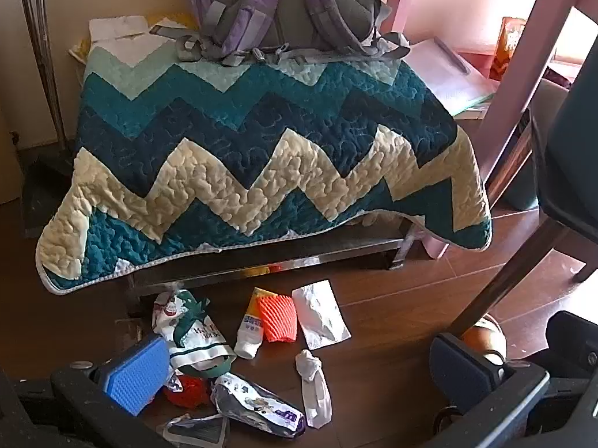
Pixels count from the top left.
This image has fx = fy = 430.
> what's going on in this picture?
a gripper is facing a pile of wrappers and other small items on a dark wood floor, in front of a low bench covered by a teal, navy and cream quilt with a purple and grey backpack on top.
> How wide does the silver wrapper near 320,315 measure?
About 8.7 centimeters
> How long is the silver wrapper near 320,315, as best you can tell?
About 12.8 centimeters
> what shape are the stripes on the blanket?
zigzags
